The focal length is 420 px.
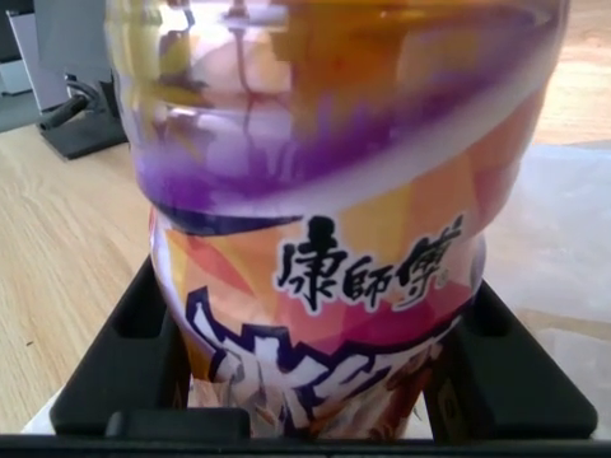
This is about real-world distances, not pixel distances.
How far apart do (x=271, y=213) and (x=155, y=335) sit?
1.69 inches

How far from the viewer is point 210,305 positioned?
6.8 centimetres

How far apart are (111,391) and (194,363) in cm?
1.9

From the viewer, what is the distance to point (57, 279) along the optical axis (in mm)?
263

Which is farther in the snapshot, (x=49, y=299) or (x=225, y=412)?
(x=49, y=299)

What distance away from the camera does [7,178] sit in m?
0.468

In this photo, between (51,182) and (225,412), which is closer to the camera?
(225,412)

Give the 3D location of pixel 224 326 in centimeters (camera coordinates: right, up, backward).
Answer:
(-1.4, -1.6, -6.8)

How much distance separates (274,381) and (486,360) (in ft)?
0.125

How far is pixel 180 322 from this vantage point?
7.7 centimetres

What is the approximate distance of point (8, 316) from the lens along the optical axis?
0.236m

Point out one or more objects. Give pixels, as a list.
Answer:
- bag [601, 242]

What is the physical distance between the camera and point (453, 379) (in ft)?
0.270

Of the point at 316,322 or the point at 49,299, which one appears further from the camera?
the point at 49,299

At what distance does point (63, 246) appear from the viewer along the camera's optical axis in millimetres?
302

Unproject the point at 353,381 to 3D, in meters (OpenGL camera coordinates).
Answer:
(0.008, -0.026, -0.072)

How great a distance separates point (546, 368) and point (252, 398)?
0.053 metres

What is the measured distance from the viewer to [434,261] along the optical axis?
0.065 meters
